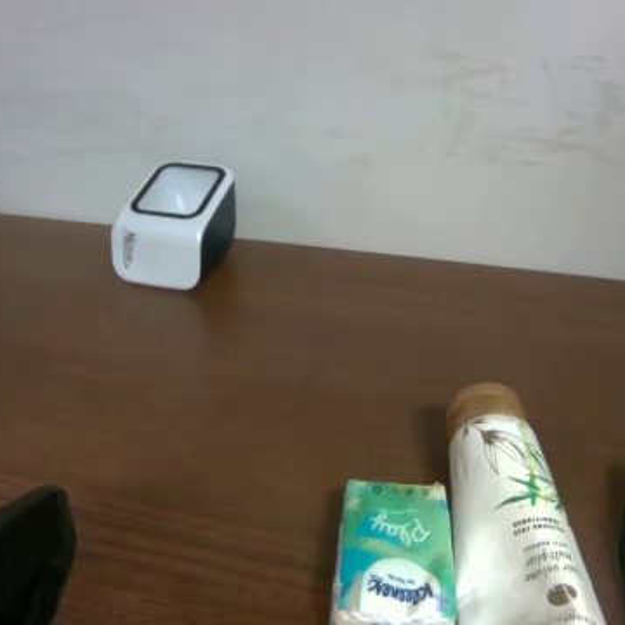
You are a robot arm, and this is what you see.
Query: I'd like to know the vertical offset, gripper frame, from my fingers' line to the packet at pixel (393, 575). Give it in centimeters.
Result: down 13 cm
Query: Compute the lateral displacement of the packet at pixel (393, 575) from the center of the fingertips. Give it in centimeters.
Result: right 2 cm
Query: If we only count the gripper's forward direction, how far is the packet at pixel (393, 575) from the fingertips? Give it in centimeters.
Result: 10 cm
